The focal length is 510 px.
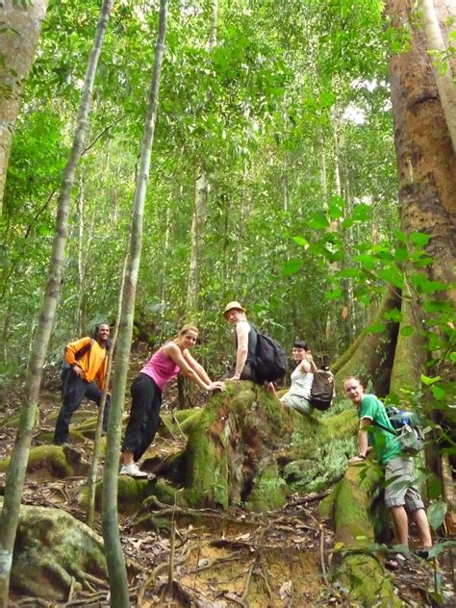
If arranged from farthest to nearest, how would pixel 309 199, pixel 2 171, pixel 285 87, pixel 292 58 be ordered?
1. pixel 309 199
2. pixel 292 58
3. pixel 285 87
4. pixel 2 171

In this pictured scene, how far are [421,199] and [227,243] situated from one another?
5.35 meters

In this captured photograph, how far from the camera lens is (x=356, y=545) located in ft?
14.4

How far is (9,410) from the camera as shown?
12422 millimetres

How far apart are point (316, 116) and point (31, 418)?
790 centimetres

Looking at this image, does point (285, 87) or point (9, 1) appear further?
point (285, 87)

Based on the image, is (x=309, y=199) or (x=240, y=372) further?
(x=309, y=199)

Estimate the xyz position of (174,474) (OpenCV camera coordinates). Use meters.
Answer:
(-0.56, 1.80, 5.37)

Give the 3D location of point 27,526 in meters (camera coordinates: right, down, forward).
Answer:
(-1.42, 1.58, 3.61)

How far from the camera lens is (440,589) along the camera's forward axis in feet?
7.09

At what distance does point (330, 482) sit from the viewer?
583 centimetres

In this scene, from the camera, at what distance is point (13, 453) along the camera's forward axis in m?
2.72

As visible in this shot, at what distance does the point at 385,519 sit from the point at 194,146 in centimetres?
494

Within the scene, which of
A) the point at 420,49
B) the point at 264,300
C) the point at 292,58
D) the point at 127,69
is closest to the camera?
the point at 127,69

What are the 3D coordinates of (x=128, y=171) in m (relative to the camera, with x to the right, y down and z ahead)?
(-4.37, -5.81, 22.39)

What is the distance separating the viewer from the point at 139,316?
19562 mm

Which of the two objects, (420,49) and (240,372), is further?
(420,49)

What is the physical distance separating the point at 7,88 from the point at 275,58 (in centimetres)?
391

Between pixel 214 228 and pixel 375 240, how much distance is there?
6.58m

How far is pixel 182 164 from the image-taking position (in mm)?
7703

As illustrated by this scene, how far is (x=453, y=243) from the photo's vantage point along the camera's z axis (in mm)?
6719

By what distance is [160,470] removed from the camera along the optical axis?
548cm

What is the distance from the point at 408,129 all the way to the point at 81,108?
6042 millimetres
